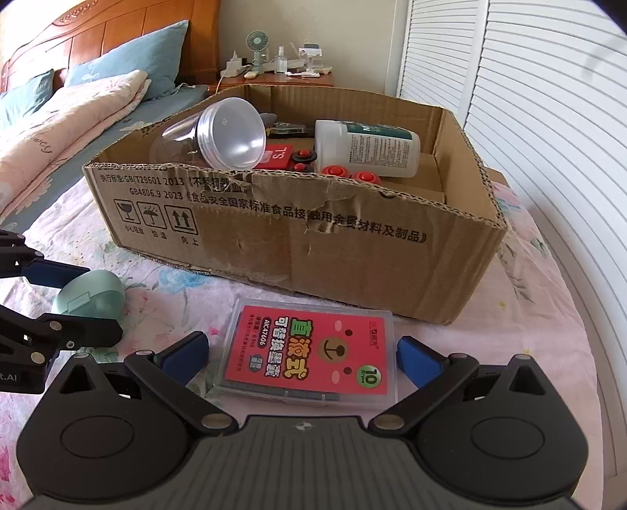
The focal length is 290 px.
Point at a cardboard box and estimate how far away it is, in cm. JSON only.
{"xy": [351, 241], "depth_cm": 13.2}
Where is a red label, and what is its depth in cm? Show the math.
Location: (279, 347)
Opposite edges: (231, 343), (386, 357)
Apparent span = sqrt((386 - 231)^2 + (357 - 343)^2) = 156 px
Real span: about 8.0 cm
Distance = focal length * real span / apparent span = 290 * 8.0 / 156 = 14.9 cm
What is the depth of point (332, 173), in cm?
18.7
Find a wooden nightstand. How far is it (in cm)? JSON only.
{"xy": [269, 78], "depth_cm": 94.7}
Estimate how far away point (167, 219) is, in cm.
15.8
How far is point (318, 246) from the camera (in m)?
0.139
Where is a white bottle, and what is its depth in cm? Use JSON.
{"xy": [388, 151], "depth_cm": 21.3}
